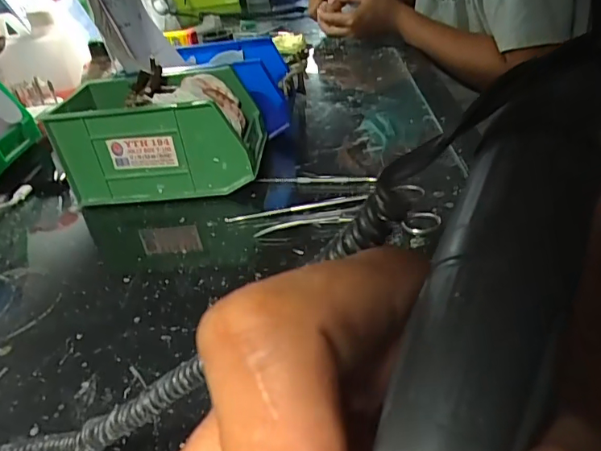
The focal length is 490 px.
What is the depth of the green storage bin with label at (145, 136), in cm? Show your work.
Edge pixels: (51, 145), (264, 125)
Real size ≈ 20.0 cm
Size in the image = sqrt((264 - 51)^2 + (145 - 125)^2) = 214 px
Distance from the camera = focal length * real size / size in the image = 490 * 20.0 / 214 = 45.8 cm
